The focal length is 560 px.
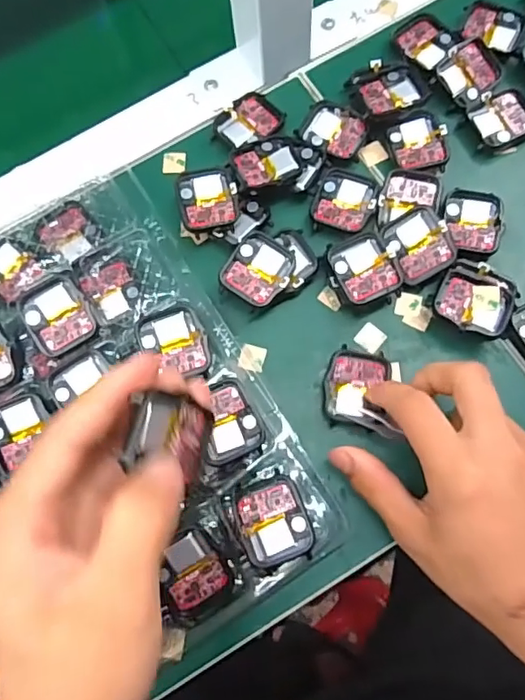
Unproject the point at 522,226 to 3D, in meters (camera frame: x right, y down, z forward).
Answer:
(0.168, -0.080, 0.360)

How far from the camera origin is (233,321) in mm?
351

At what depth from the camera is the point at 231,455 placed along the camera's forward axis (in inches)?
12.29

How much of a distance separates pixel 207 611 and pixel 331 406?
132 millimetres

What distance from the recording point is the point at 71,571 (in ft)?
0.62

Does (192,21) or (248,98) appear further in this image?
(192,21)

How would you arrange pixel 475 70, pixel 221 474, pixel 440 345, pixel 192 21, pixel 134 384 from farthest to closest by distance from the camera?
pixel 192 21
pixel 475 70
pixel 440 345
pixel 221 474
pixel 134 384

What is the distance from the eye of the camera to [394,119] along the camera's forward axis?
1.208 ft

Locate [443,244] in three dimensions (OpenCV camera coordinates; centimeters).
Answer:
(11.1, -6.5, 34.2)

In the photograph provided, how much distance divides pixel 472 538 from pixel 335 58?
1.088 ft

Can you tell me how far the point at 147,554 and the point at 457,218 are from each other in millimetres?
281

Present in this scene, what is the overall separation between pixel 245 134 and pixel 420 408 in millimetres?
223

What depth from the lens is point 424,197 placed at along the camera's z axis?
36.1cm

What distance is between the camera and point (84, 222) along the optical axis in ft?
1.19

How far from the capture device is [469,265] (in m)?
0.35

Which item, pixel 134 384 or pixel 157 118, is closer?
pixel 134 384

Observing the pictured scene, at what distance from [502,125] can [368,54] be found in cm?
10.7

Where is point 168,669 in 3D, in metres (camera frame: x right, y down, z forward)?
(-0.052, 0.176, 0.307)

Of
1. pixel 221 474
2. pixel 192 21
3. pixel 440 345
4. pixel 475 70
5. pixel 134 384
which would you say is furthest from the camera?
pixel 192 21

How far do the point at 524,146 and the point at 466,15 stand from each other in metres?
0.11

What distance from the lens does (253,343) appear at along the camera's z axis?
1.148 ft

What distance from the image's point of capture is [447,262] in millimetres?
339

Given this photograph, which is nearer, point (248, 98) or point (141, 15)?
point (248, 98)
